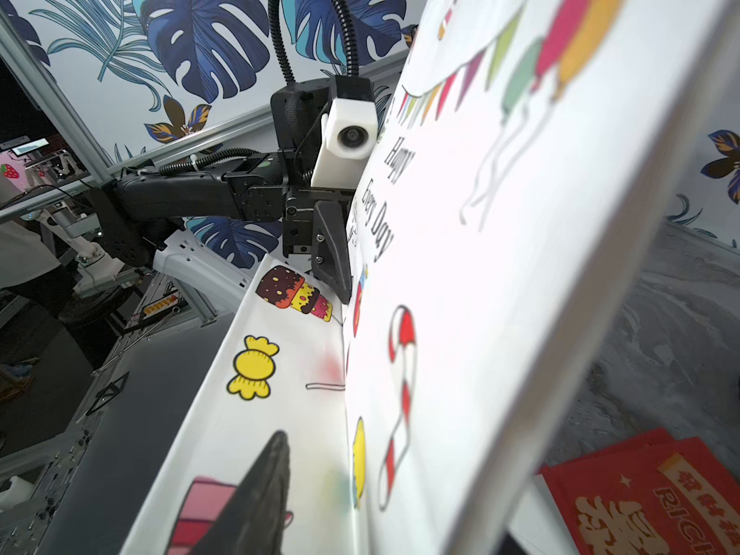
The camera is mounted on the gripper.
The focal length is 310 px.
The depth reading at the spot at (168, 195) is three hundred eighty-three millimetres.
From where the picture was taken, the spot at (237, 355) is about one hundred fifty-four millimetres away.
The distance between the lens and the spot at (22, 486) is five hundred fifty-eight millimetres.
